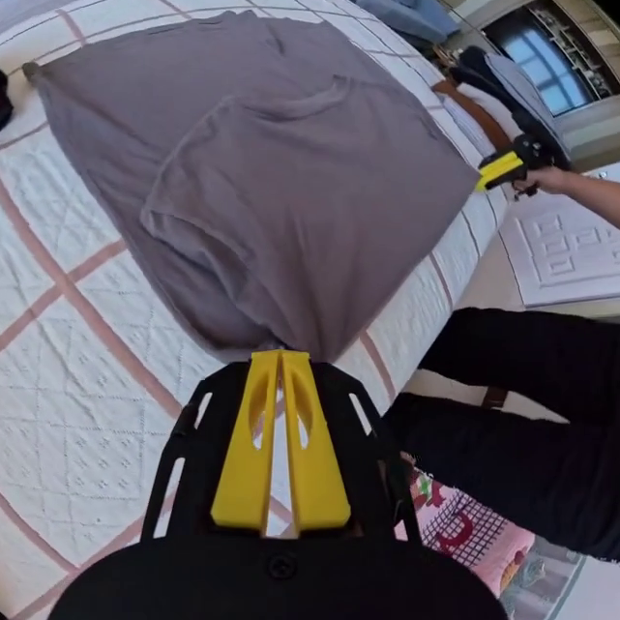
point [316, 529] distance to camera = 5 centimetres
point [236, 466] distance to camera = 7 centimetres
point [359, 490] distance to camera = 6 centimetres
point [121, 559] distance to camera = 3 centimetres
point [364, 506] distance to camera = 6 centimetres
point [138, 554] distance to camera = 3 centimetres
